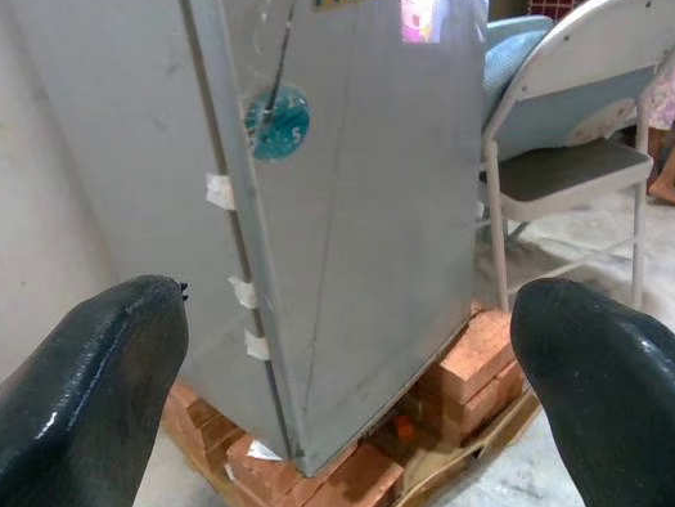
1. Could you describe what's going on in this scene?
A tall grey metal cabinet, which looks like a fridge, stands propped on reddish bricks in a room with a pale floor. Strips of white tape run along its edge, and a chair stands behind it on the right. Two dark gripper fingers reach in from the lower left and lower right.
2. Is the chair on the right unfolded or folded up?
The chair is unfolded, with its seat down.
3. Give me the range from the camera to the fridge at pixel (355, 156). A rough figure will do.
about 23 inches
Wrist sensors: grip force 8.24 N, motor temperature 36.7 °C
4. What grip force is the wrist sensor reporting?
The reported grip force is 8.24 N.
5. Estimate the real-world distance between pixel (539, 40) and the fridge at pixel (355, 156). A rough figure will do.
about 19 inches
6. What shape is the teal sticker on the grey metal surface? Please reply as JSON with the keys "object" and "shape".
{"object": "teal sticker", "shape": "round"}
